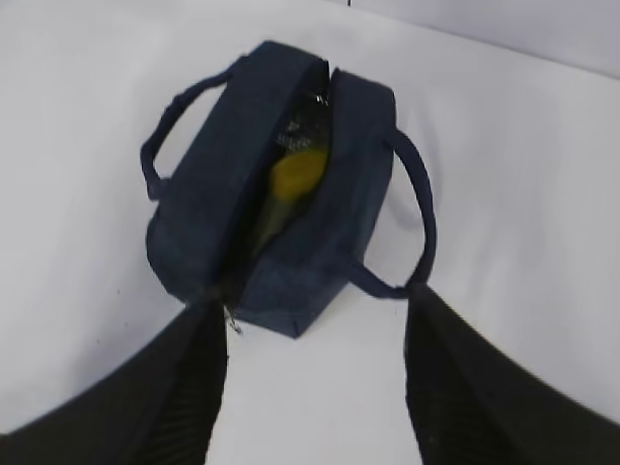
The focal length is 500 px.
Q1. i need the depth for the bag at 219,208
Use centimetres. Round it.
A1. 35

Q2. What distance is the surface at 104,206 from the camera at (centimetres)? Round it.
A2. 56

Q3. What's the camera's distance to the surface at 479,144 (centimetres)? Round it.
A3. 55

Q4. The surface at 171,62 — depth (centimetres)? Round it.
A4. 61

Q5. Tell me the distance from the camera to the surface at 374,407. Use centimetres. Round it.
A5. 49

Q6. Which lies at the greater depth: the surface at 383,291 or the surface at 564,228?
A6. surface at 564,228

